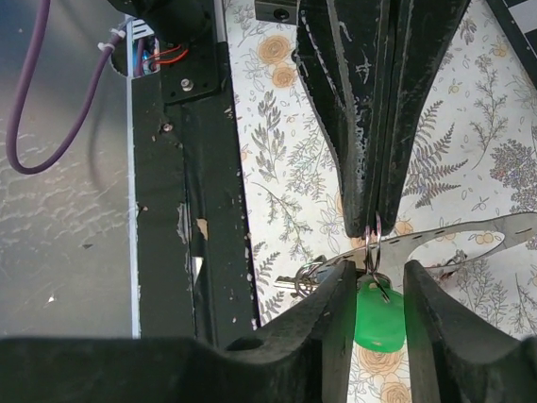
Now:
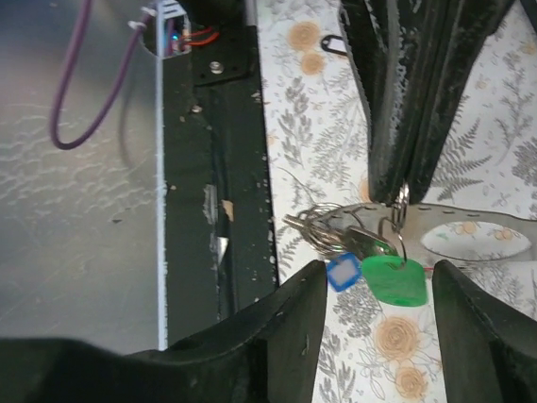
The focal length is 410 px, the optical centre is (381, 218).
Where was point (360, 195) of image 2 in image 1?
[336, 207]
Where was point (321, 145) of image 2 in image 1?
[295, 158]
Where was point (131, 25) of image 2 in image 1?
[100, 46]
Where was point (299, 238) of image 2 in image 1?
[276, 254]
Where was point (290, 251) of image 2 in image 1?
[267, 267]
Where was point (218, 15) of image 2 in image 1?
[187, 32]
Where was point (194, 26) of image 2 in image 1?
[163, 45]
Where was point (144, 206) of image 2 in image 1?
[116, 229]
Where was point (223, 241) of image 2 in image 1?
[198, 260]
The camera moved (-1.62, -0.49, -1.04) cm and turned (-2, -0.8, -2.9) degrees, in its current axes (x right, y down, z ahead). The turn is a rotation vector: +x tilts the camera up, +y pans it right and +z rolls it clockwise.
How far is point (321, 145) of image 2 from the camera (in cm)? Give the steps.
In image 1: (295, 158)
Lens distortion: small
Corrected for the turn = (295, 158) rotated by (2, 0.8, 2.9) degrees = (304, 139)
Shift in x = 304 - 321 = -17 px
Pixels from centre = 304 - 381 = -77 px
Depth = (focal length * move right - pixels from centre * move ahead) / shift = (410 * (-1.62) - (-77) * (-1.04)) / (-17) = (-664.2 - 80.08) / (-17) = -744.28 / (-17) = 43.8 cm
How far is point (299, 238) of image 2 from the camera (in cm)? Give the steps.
In image 1: (276, 254)
Lens distortion: small
Corrected for the turn = (276, 254) rotated by (2, 0.8, 2.9) degrees = (281, 234)
Shift in x = 281 - 299 = -18 px
Pixels from centre = 281 - 381 = -100 px
Depth = (focal length * move right - pixels from centre * move ahead) / shift = (410 * (-1.62) - (-100) * (-1.04)) / (-18) = (-664.2 - 104) / (-18) = -768.2 / (-18) = 42.7 cm
